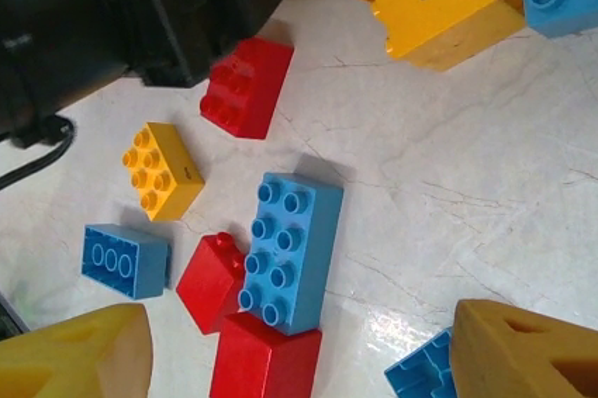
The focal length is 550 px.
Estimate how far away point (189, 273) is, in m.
0.285
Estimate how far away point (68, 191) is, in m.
0.418
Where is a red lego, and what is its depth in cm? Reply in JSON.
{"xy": [263, 374], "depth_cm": 22.2}
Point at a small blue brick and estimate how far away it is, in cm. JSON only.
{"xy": [125, 259], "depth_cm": 31.9}
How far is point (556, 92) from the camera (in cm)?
18.3
